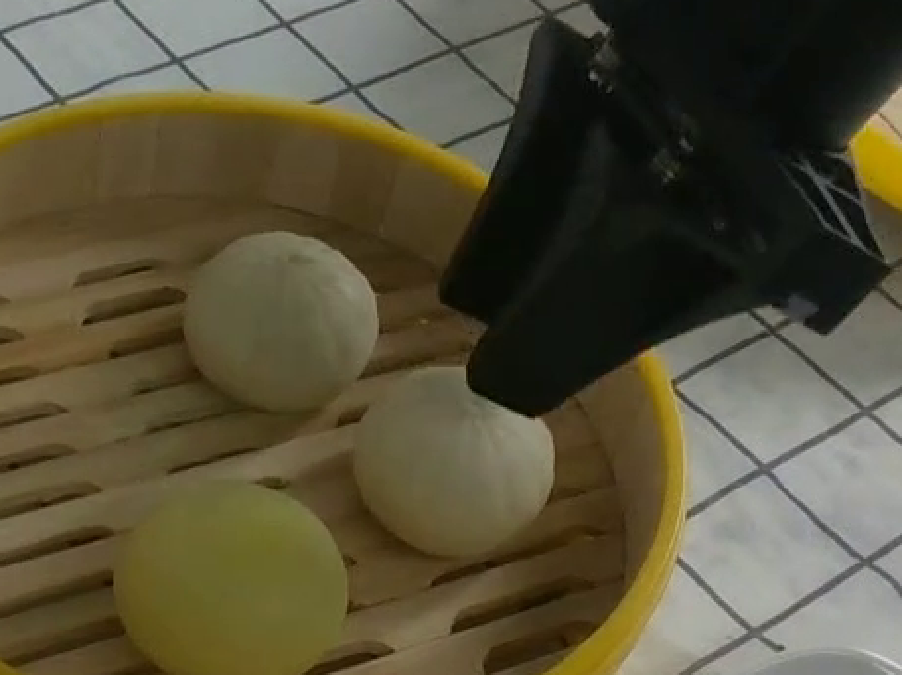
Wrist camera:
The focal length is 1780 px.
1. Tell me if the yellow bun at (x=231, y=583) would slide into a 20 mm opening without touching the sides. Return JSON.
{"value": false}
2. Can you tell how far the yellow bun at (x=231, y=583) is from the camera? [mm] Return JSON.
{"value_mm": 413}
